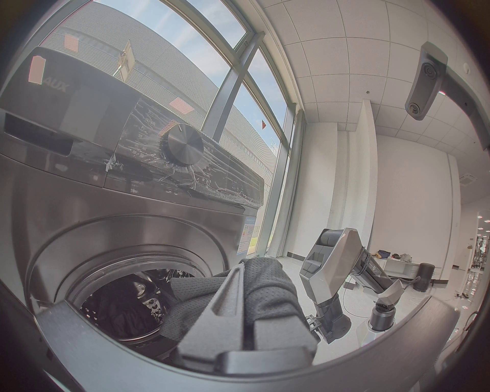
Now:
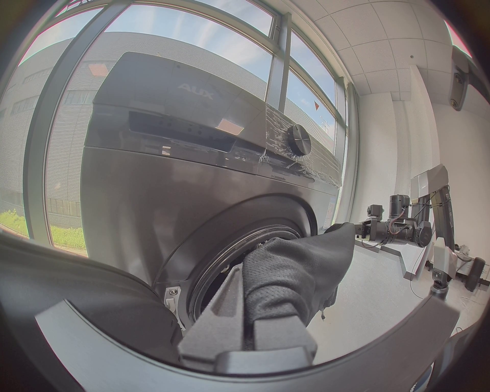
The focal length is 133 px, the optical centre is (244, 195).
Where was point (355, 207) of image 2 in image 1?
[292, 225]
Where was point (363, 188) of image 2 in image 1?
[300, 206]
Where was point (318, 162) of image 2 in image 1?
[221, 176]
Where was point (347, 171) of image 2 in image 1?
[285, 190]
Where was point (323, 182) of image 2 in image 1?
[229, 201]
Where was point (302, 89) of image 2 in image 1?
[252, 106]
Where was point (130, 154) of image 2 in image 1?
out of view
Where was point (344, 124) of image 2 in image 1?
[288, 146]
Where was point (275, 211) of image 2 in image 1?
[145, 236]
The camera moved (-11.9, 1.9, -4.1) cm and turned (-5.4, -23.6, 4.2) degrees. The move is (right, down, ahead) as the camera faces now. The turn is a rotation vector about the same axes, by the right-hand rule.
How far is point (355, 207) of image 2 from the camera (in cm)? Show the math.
Same point in image 1: (292, 225)
Lens distortion: too large to triangulate
Depth ≈ 178.5 cm
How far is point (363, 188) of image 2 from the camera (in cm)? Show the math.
Same point in image 1: (300, 206)
Lens distortion: too large to triangulate
Depth ≈ 170.6 cm
